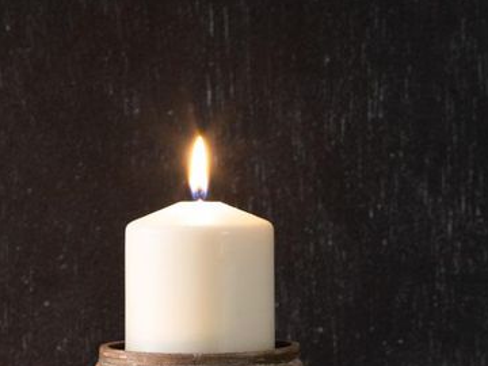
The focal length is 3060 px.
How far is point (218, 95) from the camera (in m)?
1.663
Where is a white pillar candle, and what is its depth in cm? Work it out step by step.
Location: (199, 277)
Endpoints: (197, 353), (199, 136)
Span in the image = √((199 - 197)² + (353 - 136)²) = 217 px
Actual span ≈ 10.1 cm
Depth = focal length · actual span / span in the image = 3060 · 10.1 / 217 = 142.4 cm
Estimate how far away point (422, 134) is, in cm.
165.7
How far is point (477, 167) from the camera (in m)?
1.658
